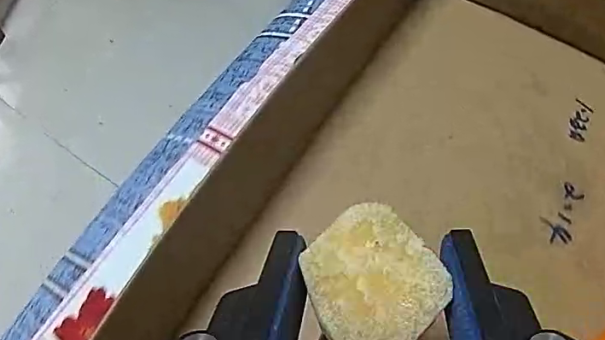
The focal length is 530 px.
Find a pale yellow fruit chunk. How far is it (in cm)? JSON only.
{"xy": [376, 284], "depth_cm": 10.2}
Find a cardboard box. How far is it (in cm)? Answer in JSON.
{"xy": [438, 102], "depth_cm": 22.7}
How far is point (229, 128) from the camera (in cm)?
22.1
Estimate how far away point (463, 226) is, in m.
0.194
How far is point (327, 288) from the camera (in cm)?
10.1
